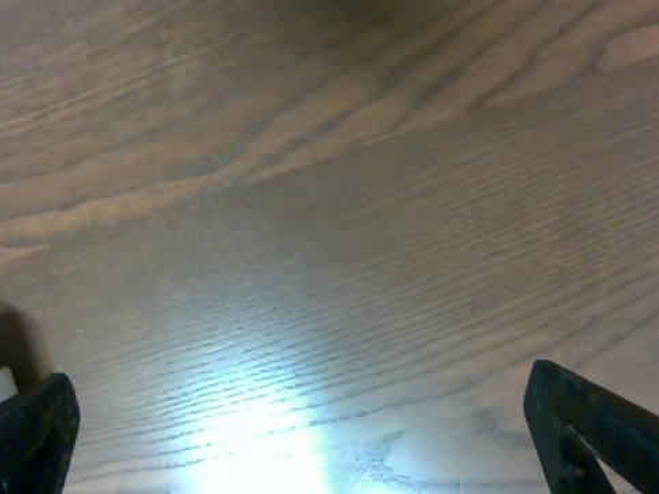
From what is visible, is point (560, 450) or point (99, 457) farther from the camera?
point (99, 457)

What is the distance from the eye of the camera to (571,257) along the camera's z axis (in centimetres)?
28.2

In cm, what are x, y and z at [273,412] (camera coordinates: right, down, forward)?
(-3.7, 10.7, 28.7)

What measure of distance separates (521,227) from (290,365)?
0.166 meters

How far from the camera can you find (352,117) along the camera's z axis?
0.899 ft

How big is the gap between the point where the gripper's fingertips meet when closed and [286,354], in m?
0.194

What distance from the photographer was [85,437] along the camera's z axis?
288 millimetres

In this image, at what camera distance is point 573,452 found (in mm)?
87

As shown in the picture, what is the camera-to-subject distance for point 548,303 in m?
0.284

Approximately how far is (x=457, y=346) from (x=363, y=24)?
206 mm

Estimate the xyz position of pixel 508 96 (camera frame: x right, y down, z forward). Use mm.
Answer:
(106, -90, 275)

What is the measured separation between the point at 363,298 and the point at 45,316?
0.690ft

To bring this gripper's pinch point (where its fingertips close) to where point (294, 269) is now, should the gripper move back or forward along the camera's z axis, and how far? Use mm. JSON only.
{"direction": "forward", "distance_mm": 186}

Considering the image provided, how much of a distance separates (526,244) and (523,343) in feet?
0.201

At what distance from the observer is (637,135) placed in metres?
0.277

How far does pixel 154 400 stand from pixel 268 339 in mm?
88

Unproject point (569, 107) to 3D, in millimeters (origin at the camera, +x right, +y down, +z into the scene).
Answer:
(141, -83, 275)

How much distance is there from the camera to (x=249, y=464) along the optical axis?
0.951 feet

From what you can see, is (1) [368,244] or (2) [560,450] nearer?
(2) [560,450]

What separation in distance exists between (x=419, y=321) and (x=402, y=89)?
14.3 centimetres

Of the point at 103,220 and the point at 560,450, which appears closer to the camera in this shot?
the point at 560,450

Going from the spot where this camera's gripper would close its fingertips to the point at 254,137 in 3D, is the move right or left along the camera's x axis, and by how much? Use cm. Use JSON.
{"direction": "left", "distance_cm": 3.8}

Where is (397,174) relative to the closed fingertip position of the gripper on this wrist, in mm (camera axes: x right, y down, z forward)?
(49, -79, 183)

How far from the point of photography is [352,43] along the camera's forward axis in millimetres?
271

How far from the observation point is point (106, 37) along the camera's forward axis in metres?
0.268
